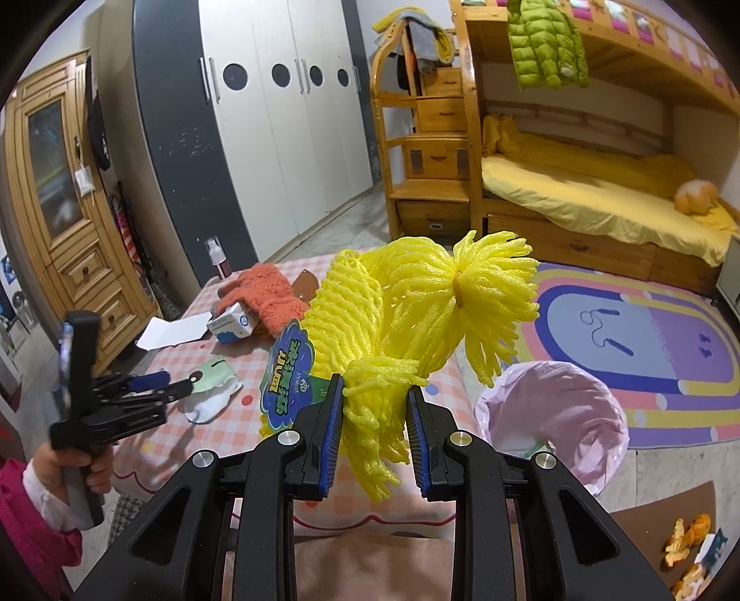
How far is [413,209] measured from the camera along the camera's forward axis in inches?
56.79

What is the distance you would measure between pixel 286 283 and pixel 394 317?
29.4cm

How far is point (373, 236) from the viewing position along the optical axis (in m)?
1.670

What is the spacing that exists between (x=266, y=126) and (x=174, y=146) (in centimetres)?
59.3

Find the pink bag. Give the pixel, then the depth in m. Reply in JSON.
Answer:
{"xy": [556, 417], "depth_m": 0.455}

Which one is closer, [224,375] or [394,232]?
[224,375]

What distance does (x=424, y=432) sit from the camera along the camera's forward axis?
8.2 cm

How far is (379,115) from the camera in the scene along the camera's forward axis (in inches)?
43.27

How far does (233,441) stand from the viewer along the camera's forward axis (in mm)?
247

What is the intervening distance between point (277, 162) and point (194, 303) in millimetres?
1243

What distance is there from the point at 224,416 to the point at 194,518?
275 millimetres

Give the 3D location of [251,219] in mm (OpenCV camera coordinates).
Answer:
(-639, -497, 1336)

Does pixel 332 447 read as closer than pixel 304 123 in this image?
Yes

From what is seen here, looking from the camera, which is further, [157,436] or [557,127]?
[557,127]

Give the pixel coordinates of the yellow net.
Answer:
(416, 304)

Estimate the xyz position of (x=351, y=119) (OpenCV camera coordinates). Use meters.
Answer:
(-0.187, -1.590, 1.928)

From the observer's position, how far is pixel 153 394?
0.199 m

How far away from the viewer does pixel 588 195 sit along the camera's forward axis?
94.5 cm

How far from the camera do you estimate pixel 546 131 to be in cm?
173.4
